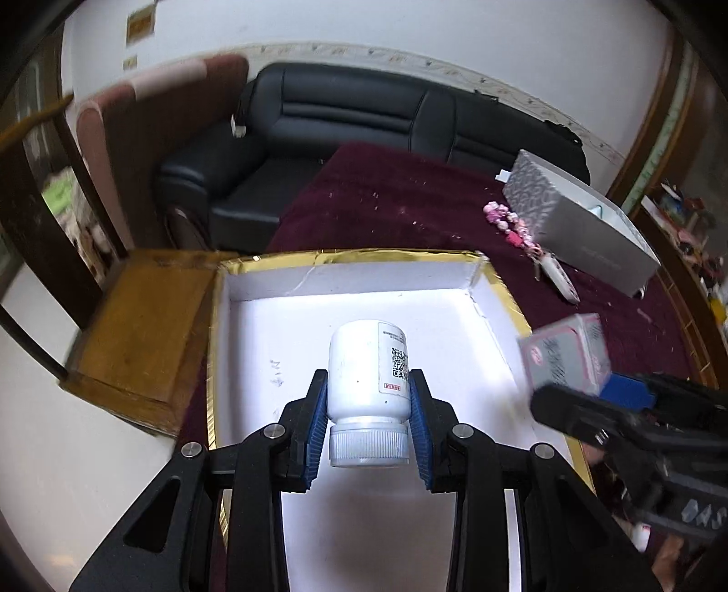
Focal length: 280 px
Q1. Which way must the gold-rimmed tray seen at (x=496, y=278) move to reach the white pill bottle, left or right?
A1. left

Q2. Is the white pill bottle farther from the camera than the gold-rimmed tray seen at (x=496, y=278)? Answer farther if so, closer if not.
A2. closer

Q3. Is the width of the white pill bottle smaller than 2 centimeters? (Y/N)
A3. N

